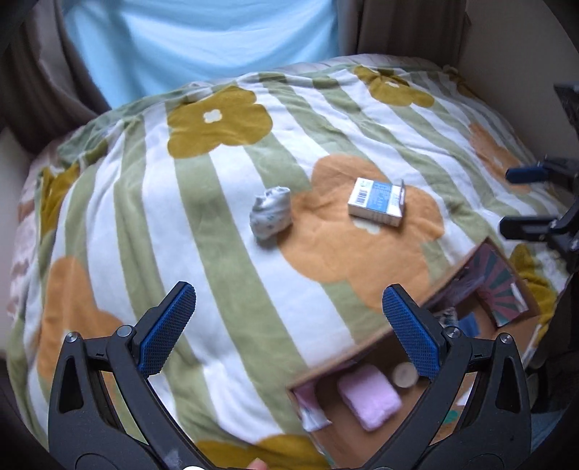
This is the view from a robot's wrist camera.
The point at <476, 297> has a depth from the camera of 27 cm.
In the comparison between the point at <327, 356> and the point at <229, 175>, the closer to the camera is the point at <327, 356>.
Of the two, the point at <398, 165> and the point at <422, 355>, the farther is the point at <398, 165>.
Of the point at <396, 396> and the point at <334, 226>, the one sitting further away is the point at <334, 226>.
